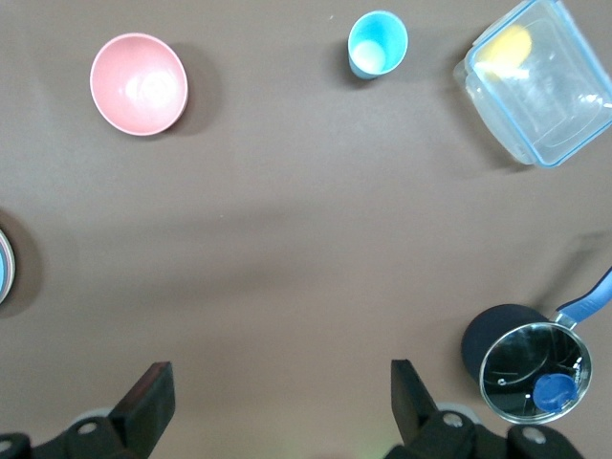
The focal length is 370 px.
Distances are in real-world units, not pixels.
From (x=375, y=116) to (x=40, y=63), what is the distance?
20.62 inches

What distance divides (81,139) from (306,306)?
456 millimetres

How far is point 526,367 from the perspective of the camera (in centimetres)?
58.6

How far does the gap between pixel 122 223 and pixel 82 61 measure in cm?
25.6

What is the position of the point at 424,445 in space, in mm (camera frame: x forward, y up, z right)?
(93, -54, 29)

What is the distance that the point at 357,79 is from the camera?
567 millimetres

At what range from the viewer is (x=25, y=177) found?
59.9 cm

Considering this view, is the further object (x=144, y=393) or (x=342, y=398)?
(x=342, y=398)

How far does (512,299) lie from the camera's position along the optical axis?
62.9cm

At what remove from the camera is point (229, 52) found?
0.560 metres

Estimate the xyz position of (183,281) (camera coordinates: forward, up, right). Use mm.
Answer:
(629, -86, -213)

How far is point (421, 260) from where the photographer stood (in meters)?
0.618

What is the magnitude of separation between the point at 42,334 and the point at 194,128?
0.456 metres

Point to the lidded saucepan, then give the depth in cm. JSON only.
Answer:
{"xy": [527, 368], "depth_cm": 58.6}

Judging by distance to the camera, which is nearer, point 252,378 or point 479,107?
point 479,107

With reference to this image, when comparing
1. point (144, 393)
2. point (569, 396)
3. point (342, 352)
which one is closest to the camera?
point (144, 393)

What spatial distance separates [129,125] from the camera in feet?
1.803

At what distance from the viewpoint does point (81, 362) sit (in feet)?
2.162
